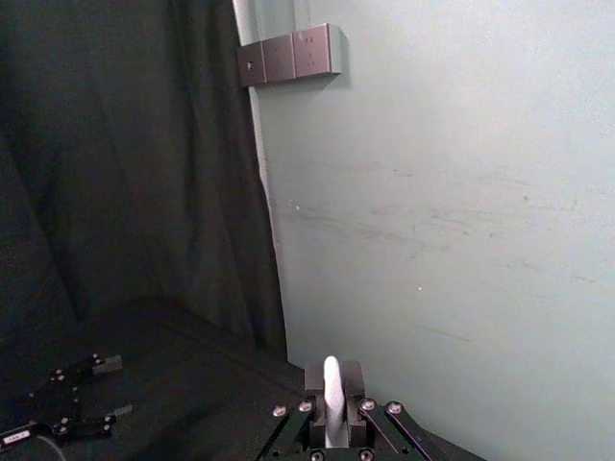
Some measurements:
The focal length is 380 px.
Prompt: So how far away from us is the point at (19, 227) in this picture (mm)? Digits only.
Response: 741

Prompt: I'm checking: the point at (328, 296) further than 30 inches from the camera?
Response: yes

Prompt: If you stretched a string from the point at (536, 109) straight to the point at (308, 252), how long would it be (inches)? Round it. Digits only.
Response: 23

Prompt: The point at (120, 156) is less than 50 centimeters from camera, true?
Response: no

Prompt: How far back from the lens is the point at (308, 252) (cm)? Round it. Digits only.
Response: 97

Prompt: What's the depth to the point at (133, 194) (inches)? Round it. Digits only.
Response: 34

